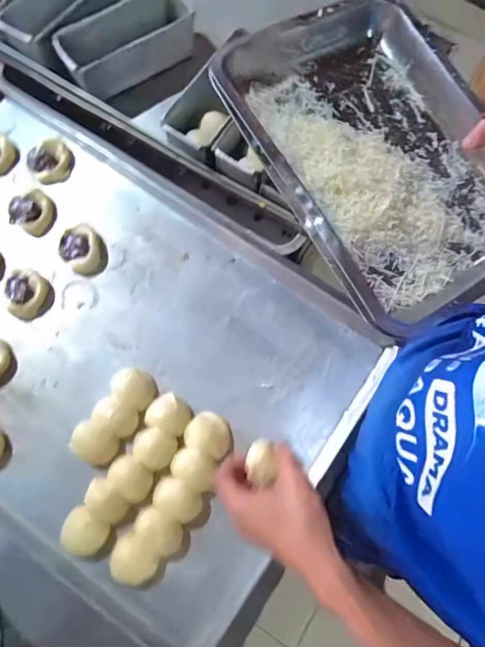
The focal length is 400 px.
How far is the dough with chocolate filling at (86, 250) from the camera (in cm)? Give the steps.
Opposite edges: (83, 224), (83, 276)
True span ≈ 7.2 cm
Apparent span = 276 - 224 = 52 px
Distance from the camera = focal length * true span / apparent span = 400 * 7.2 / 52 = 55.4 cm
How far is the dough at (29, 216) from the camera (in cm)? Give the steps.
Opposite edges: (8, 213), (57, 213)
True span ≈ 6.9 cm
Apparent span = 57 - 8 = 49 px
Distance from the camera = focal length * true span / apparent span = 400 * 6.9 / 49 = 56.3 cm
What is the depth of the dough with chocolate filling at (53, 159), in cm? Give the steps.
Opposite edges: (26, 162), (75, 162)
True span ≈ 7.0 cm
Apparent span = 75 - 26 = 49 px
Distance from the camera = focal length * true span / apparent span = 400 * 7.0 / 49 = 57.1 cm
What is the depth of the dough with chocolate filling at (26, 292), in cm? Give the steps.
Opposite edges: (28, 269), (28, 321)
True span ≈ 6.9 cm
Apparent span = 321 - 269 = 52 px
Distance from the camera = focal length * true span / apparent span = 400 * 6.9 / 52 = 53.1 cm
